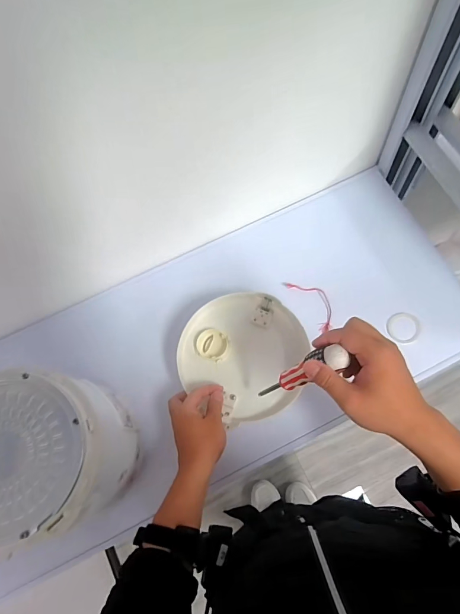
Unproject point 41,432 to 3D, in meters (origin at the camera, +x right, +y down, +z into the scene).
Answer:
(-0.212, 0.148, 0.410)

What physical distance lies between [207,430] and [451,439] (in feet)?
0.952

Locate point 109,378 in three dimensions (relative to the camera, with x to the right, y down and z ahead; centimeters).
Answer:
(-23.4, 15.2, 72.1)

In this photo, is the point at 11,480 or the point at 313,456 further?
the point at 313,456

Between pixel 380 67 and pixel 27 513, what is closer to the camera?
pixel 27 513

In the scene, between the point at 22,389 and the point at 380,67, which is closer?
the point at 22,389

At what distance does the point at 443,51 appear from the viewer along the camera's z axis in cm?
53.4

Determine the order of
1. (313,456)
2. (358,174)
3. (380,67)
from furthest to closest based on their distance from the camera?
(313,456) > (358,174) > (380,67)

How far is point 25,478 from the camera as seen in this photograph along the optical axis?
39.3 centimetres

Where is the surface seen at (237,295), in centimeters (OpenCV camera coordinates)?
(1.7, -1.0, 60.5)

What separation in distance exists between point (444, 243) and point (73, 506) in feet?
4.522

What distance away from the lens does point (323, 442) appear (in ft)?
4.392

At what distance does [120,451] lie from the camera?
0.458m

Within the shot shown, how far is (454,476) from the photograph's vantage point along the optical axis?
0.303m

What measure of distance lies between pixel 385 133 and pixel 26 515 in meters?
0.788

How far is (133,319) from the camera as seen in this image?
27.86 inches

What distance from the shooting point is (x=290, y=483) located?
1339mm

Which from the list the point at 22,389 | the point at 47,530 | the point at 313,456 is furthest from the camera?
the point at 313,456

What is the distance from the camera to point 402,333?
59.9 centimetres

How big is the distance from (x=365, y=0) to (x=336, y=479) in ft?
4.487

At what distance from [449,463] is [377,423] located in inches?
3.01

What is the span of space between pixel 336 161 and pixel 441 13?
0.771 ft

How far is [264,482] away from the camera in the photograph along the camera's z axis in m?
1.307
